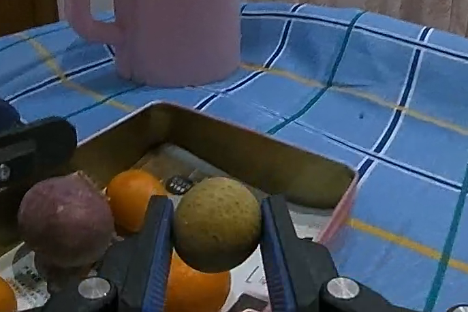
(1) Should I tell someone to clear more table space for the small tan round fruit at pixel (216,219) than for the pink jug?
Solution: No.
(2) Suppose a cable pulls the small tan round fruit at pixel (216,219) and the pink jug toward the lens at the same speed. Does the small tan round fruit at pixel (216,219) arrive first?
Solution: Yes.
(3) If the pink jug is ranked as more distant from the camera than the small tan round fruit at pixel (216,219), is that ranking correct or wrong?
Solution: Correct.
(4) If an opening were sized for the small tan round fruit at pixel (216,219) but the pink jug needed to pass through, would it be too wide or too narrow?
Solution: Too narrow.
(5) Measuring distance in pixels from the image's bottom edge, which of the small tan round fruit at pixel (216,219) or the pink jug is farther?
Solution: The pink jug.
